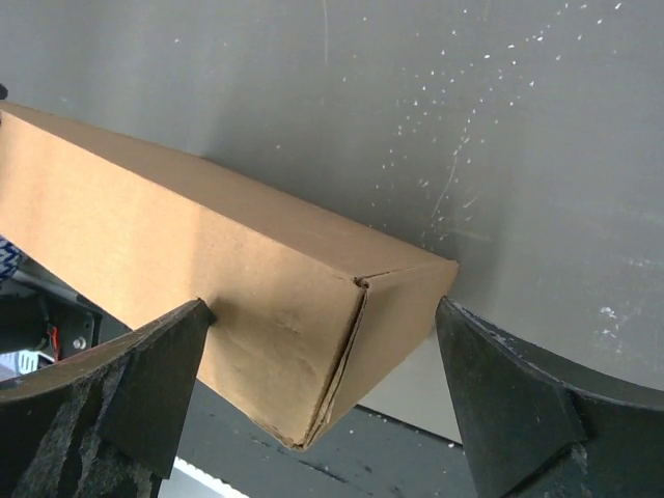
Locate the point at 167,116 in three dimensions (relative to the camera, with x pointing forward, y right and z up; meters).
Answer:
(0.406, -0.165, 0.137)

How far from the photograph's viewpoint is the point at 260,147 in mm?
358

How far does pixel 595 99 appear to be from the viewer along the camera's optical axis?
0.251 metres

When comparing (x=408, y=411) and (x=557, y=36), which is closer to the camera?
(x=557, y=36)

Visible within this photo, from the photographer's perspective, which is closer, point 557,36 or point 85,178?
point 85,178

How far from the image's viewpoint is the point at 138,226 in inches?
6.41

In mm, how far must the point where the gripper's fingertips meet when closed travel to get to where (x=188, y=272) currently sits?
51

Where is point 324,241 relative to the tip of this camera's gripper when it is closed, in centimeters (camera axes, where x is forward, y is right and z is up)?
(1.4, 0.1, 2.5)

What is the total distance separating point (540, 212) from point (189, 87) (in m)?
0.332

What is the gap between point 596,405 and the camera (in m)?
0.063

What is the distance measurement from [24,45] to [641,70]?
65.7 cm

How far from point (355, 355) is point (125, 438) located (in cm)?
6.6

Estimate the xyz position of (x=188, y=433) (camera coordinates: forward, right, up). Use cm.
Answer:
(38.9, -13.9, -17.4)

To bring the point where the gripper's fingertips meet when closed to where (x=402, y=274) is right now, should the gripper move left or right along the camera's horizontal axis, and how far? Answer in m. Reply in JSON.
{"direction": "right", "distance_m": 0.030}

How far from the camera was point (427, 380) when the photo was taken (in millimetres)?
297

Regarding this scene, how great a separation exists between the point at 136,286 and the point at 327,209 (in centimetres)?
19.0

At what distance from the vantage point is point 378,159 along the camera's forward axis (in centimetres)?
31.2

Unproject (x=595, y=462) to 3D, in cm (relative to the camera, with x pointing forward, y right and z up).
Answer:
(6.3, 4.1, -3.3)

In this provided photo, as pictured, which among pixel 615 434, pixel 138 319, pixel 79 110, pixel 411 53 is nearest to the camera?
pixel 615 434

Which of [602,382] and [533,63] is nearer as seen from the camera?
[602,382]

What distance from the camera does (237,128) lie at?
36.9 centimetres

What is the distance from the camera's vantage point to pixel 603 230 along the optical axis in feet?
0.820

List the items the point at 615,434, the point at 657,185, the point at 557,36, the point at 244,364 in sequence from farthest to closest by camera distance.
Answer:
the point at 557,36
the point at 657,185
the point at 244,364
the point at 615,434

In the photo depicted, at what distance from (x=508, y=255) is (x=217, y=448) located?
30.6cm

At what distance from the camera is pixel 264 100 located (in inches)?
14.03

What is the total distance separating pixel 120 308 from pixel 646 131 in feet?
0.988

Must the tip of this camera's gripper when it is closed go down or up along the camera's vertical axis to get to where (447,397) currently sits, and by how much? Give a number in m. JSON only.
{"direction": "down", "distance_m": 0.084}
